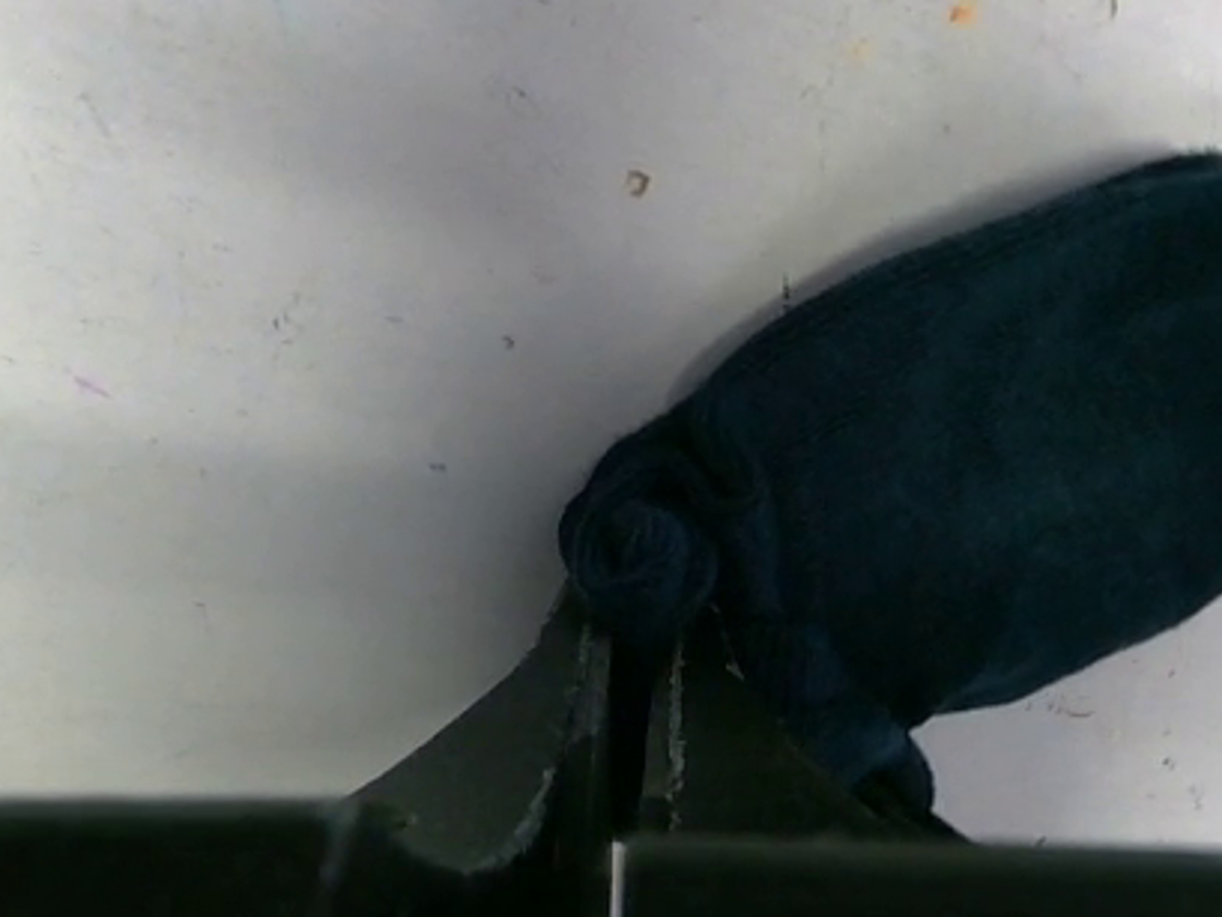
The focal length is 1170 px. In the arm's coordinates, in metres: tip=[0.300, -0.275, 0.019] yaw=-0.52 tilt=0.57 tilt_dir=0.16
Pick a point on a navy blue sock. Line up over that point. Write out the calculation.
Navy blue sock: at (1062, 431)
Going straight down, the gripper lands at: (621, 565)
Gap right in the picture: about 0.065 m
Gap up in the picture: about 0.009 m
Picture right, in the arm's axes = (cos(yaw), sin(yaw)) = (cos(-0.52), sin(-0.52)) = (0.868, -0.497)
Picture up, in the arm's axes = (-sin(yaw), cos(yaw)) = (0.497, 0.868)
Move = gap right * picture right + gap up * picture up = 0.065 * (0.868, -0.497) + 0.009 * (0.497, 0.868) = (0.061, -0.024) m
Target = tip + move = (0.300, -0.275) + (0.061, -0.024) = (0.361, -0.299) m
Length of the move = sqrt(0.061^2 + (-0.024)^2) = 0.066 m
Already lined up (within 0.02 m)? 0.066 >= 0.02, so no
